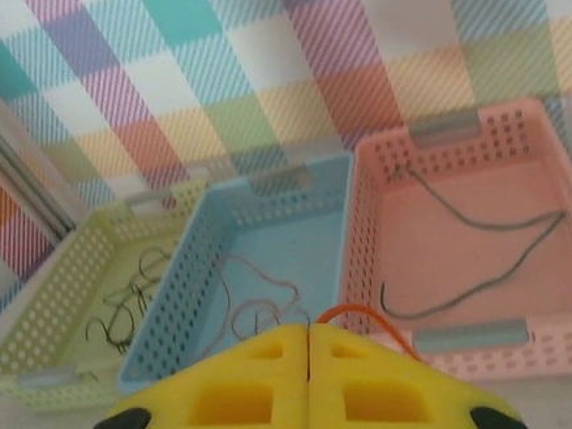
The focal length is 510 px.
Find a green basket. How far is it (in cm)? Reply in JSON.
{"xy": [59, 352], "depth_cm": 64.0}
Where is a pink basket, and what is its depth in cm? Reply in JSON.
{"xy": [495, 161], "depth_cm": 60.0}
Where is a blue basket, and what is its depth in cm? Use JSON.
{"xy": [282, 219], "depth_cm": 67.9}
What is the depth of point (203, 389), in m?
0.069
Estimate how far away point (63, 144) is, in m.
0.839
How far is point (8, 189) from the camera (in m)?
0.901
